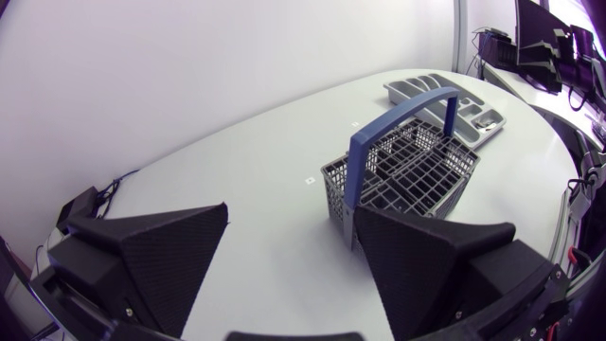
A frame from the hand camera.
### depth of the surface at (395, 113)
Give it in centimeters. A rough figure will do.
Close to 19 centimetres.

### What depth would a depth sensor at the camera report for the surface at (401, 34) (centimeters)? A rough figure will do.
Close to 82 centimetres.

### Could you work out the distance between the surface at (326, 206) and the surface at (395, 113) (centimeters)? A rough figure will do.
I get 24 centimetres.

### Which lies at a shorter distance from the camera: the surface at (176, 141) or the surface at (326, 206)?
The closer one is the surface at (326, 206).

